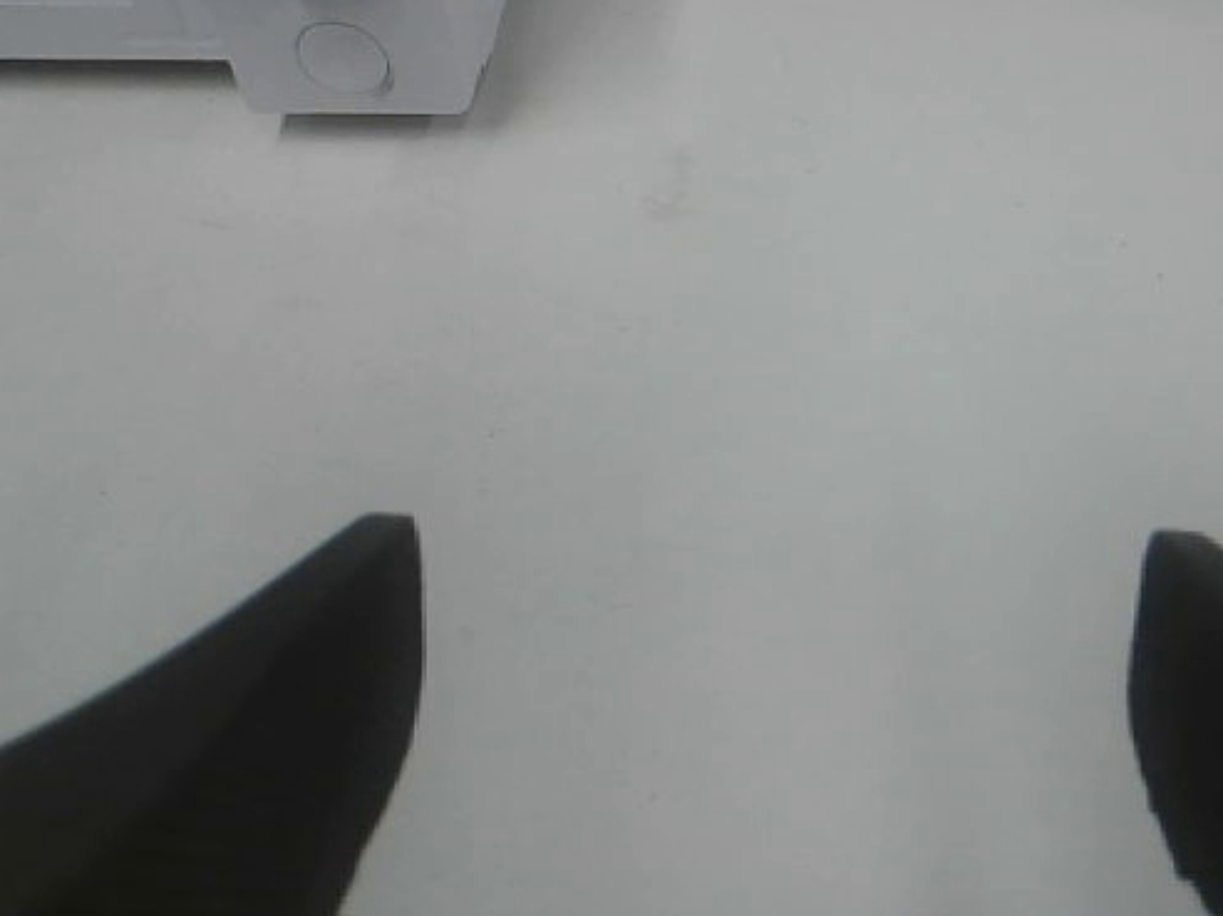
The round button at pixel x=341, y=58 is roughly 35 millimeters across.
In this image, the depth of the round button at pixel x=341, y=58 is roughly 497 millimeters.
